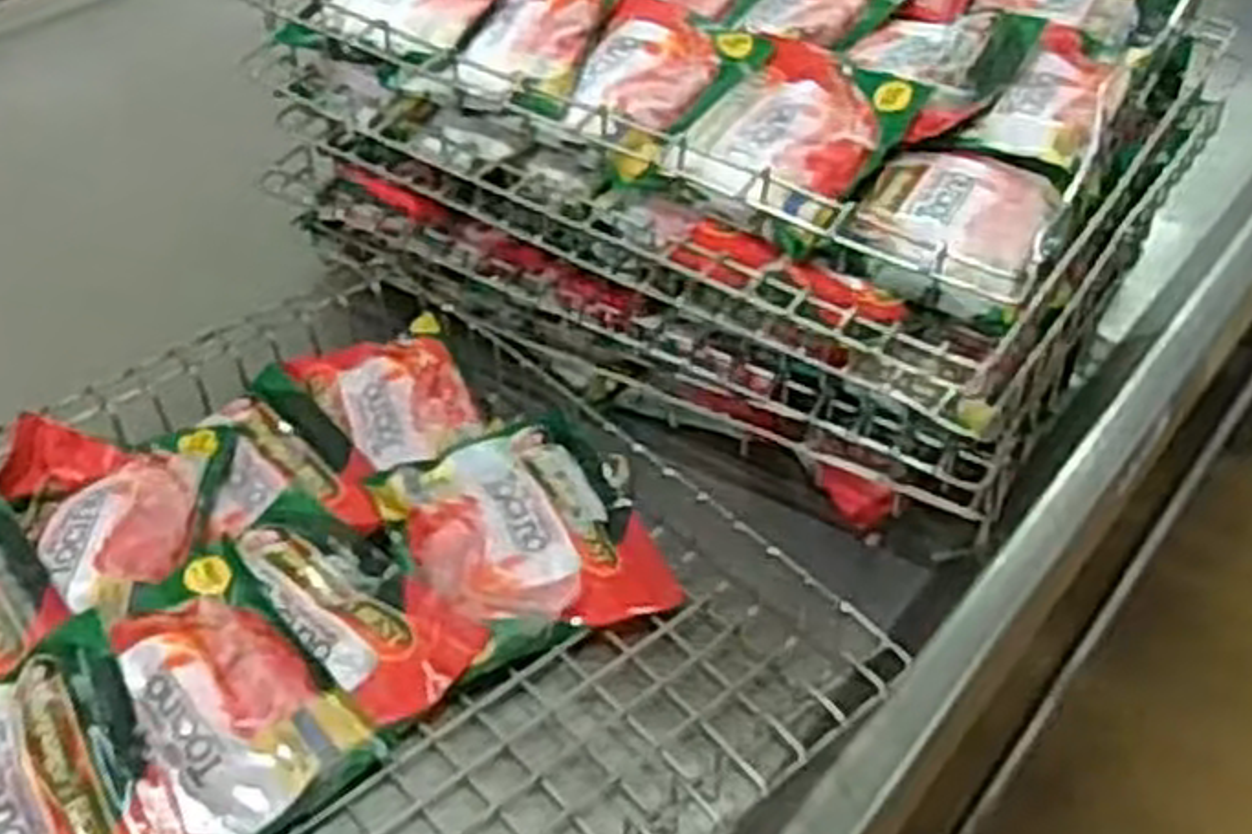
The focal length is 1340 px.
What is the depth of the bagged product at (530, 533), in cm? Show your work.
Endpoints: (423, 621), (652, 535)
Actual size: about 13.4 cm
Apparent size = sqrt((652 - 423)^2 + (621 - 535)^2) = 245 px
Distance from the camera = focal length * actual size / apparent size = 1340 * 13.4 / 245 = 73.3 cm
